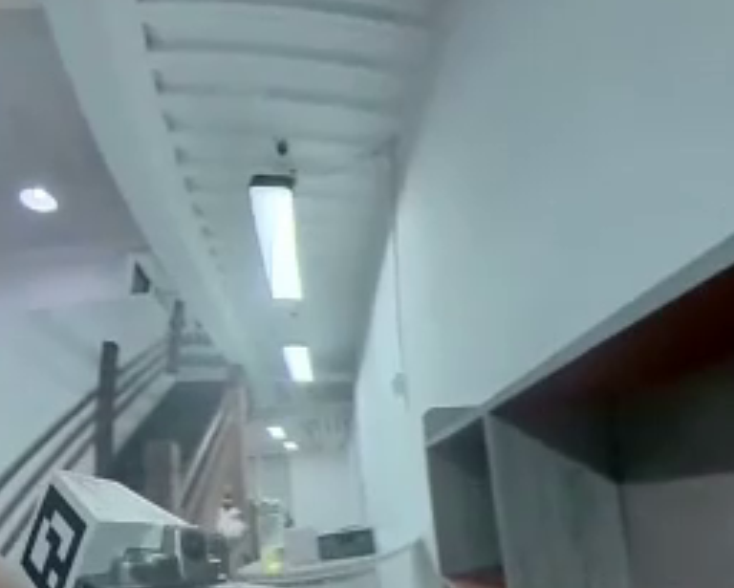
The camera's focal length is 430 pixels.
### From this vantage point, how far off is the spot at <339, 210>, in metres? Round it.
Roughly 2.85 metres.

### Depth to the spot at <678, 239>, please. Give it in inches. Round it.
Roughly 13 inches.

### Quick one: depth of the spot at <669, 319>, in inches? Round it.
Roughly 7 inches.

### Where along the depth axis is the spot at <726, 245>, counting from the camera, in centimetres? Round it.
Roughly 13 centimetres.

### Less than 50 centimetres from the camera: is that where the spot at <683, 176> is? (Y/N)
Y.

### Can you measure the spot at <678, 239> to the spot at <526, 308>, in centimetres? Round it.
Roughly 33 centimetres.

